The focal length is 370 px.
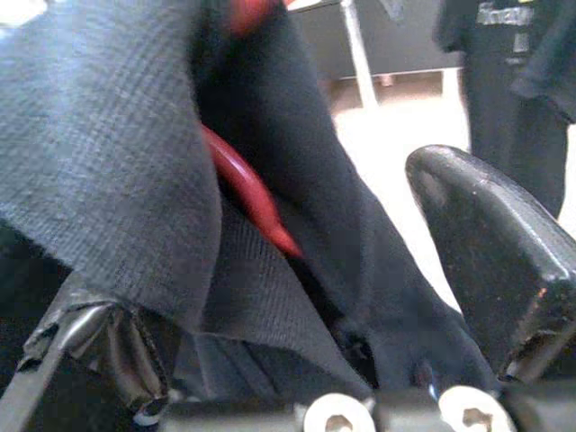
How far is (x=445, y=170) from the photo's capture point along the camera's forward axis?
84mm

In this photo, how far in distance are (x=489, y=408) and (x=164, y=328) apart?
0.176ft

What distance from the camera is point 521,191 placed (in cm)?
7.0

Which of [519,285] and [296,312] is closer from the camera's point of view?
[519,285]

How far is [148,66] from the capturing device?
0.06 metres

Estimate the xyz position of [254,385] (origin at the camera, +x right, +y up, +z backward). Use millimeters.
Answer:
(-10, -52, -108)

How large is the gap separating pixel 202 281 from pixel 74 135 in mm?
31

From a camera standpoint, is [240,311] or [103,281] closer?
[103,281]

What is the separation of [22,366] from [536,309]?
81 millimetres

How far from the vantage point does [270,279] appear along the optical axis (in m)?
0.08

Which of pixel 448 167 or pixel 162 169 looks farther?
pixel 448 167

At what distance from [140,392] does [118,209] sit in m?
0.03

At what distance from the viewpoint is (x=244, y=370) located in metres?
0.11

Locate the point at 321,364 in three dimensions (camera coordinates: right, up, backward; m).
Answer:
(0.009, -0.040, -0.094)

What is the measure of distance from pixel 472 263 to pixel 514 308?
0.53 inches

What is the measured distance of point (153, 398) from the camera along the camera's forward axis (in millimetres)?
65

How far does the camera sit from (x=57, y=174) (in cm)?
5.7

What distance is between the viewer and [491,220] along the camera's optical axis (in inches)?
2.68

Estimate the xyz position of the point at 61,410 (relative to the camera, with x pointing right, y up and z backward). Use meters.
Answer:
(-0.033, -0.029, -0.053)

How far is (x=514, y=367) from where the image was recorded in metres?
0.07

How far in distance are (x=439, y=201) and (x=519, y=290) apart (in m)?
0.03
